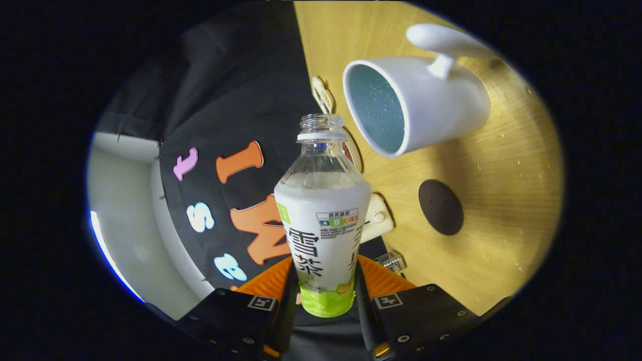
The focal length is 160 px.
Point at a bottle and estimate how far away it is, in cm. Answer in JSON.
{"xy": [322, 189], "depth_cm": 7.8}
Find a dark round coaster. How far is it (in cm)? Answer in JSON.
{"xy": [440, 203], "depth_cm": 18.0}
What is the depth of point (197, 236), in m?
0.813
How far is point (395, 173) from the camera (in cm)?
29.4
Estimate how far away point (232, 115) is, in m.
0.797
